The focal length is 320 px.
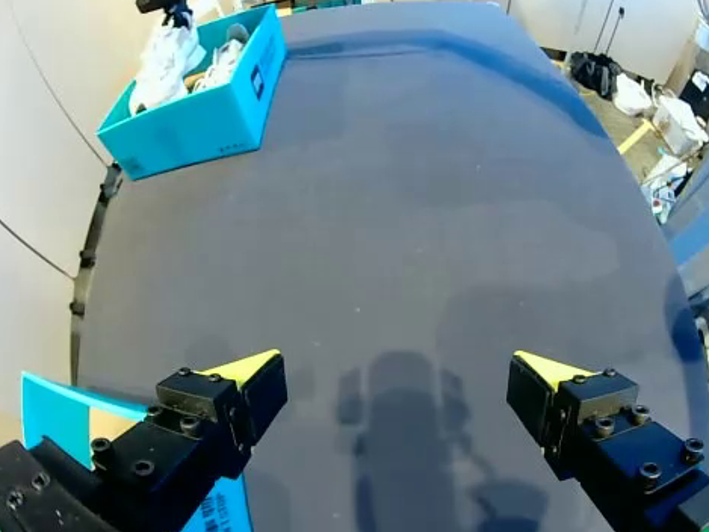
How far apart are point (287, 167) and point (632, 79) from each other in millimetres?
2894

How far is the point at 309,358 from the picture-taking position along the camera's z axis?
344mm

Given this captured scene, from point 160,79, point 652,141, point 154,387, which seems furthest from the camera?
point 652,141

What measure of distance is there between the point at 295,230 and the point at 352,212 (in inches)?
3.14

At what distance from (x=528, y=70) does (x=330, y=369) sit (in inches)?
27.31

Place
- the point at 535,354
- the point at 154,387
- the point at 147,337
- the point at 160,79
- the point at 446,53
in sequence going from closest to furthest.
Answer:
1. the point at 535,354
2. the point at 154,387
3. the point at 147,337
4. the point at 160,79
5. the point at 446,53

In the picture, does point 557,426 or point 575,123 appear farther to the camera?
point 575,123

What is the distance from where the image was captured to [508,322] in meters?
0.327

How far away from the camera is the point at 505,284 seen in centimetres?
34.6

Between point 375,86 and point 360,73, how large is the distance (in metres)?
0.065

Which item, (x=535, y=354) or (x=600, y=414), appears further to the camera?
(x=535, y=354)

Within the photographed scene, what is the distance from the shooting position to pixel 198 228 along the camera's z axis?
442mm

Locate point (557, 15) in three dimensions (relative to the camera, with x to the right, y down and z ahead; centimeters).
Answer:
(134.9, -172.6, 135.9)

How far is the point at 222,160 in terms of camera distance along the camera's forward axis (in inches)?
19.59

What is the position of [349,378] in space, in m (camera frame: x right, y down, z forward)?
(-0.007, 0.121, 0.329)

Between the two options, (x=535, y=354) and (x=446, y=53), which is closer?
(x=535, y=354)

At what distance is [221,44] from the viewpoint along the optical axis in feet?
1.969

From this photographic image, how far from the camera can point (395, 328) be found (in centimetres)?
34.6

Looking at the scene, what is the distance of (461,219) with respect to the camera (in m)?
0.390

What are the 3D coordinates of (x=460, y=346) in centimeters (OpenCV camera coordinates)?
(11.2, 9.0, 32.6)

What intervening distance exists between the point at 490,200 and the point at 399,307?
194 mm

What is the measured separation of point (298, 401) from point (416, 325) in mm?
155

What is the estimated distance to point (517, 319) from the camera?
0.327m
